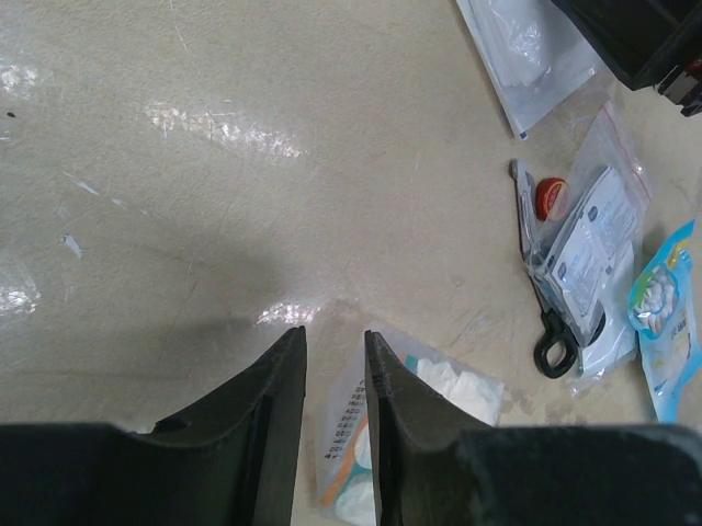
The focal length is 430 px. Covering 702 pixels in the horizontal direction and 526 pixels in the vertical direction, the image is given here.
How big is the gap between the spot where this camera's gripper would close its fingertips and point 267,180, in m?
0.067

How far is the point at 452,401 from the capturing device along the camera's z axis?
0.231m

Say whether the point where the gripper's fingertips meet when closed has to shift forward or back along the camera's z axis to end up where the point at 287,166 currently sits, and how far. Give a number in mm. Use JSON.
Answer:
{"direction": "forward", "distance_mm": 22}

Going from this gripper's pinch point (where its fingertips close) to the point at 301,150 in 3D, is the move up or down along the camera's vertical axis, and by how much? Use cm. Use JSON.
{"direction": "up", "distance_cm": 7.1}

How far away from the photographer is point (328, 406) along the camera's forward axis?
19.8 centimetres

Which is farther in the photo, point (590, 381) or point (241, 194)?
point (590, 381)

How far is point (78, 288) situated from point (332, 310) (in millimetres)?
97

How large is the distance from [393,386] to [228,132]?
113mm

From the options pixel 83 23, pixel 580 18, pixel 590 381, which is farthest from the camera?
pixel 590 381

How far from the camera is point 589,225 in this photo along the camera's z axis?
260 mm

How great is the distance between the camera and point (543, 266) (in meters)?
0.242

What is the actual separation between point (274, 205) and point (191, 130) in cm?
4.0

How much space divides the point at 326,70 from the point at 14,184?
0.115 m

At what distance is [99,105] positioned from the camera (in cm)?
13.5

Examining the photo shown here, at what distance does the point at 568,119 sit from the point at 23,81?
10.19 inches

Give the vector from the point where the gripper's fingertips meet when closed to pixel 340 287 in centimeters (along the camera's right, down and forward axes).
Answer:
(0.0, -1.5, 4.4)

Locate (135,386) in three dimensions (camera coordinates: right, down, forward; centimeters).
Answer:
(-8.1, 4.4, 15.5)

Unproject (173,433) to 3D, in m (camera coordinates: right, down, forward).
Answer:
(-0.028, 0.025, 0.065)

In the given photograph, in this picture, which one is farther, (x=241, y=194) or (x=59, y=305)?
(x=241, y=194)

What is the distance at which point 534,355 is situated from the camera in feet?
0.891

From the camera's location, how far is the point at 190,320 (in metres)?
0.161

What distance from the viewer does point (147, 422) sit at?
159mm

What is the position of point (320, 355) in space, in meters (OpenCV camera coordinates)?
(-0.017, 0.040, 0.192)

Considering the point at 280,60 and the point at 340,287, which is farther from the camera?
the point at 340,287

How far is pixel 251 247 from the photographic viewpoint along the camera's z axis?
0.552 feet

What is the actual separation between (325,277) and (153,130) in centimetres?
8.7

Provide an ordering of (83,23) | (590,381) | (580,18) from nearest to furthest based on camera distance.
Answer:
(83,23), (580,18), (590,381)
